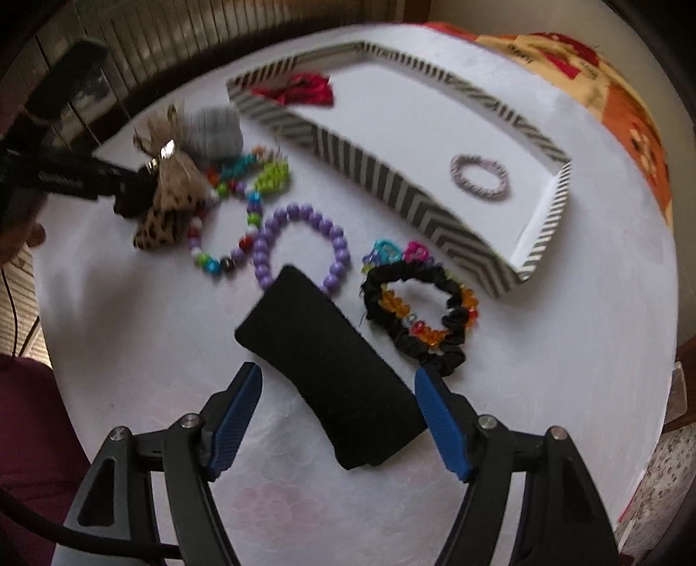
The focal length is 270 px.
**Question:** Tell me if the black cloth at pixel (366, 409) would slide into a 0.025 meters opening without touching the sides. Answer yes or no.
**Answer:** No

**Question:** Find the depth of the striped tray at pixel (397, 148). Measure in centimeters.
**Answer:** About 20.7 centimeters

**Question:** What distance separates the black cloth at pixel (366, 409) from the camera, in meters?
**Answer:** About 0.118 meters

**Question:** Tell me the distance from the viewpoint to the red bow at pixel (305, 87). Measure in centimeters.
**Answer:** About 22.3 centimeters

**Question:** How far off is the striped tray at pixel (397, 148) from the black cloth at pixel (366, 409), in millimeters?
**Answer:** About 210 millimeters

